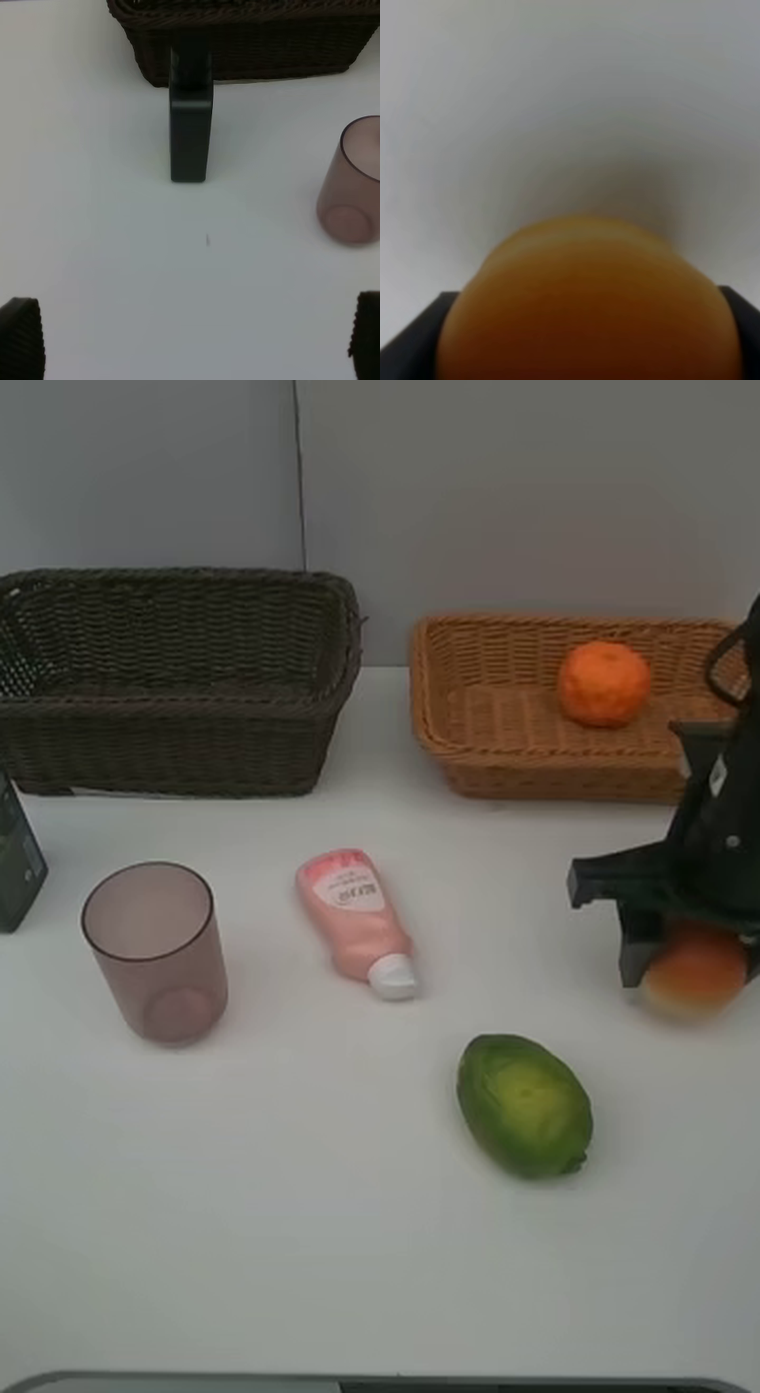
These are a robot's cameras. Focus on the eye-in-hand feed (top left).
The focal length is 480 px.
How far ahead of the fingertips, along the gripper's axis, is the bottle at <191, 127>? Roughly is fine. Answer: roughly 0.27 meters
